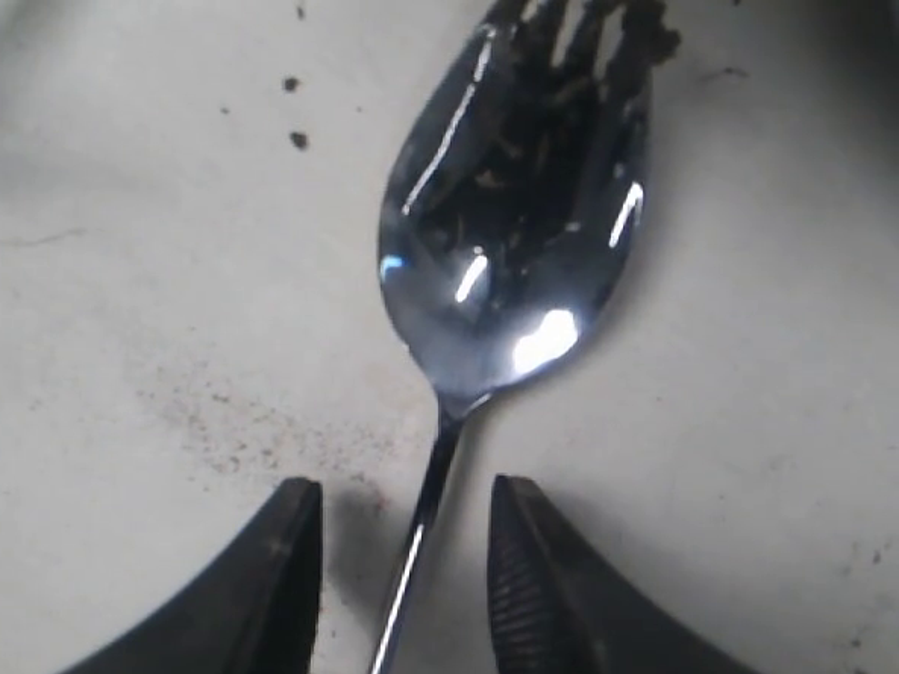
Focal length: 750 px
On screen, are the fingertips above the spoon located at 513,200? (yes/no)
No.
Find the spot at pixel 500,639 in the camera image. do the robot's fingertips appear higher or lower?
Higher.
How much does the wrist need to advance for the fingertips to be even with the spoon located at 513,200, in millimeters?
7
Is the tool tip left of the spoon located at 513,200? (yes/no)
Yes.
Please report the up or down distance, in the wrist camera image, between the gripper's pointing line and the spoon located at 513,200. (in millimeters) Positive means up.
+52
